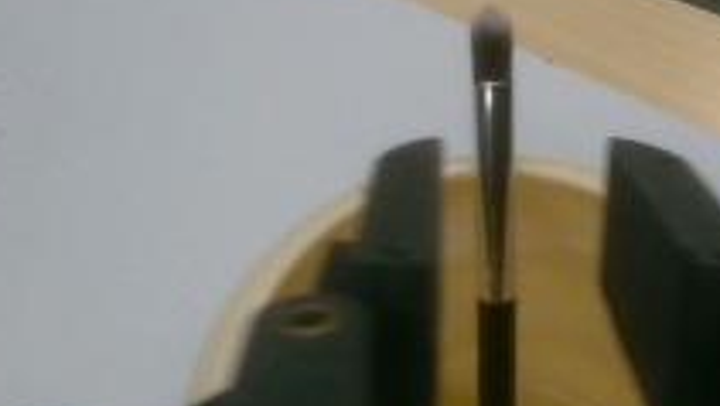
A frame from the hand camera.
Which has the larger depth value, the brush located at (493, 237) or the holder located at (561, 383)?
the holder
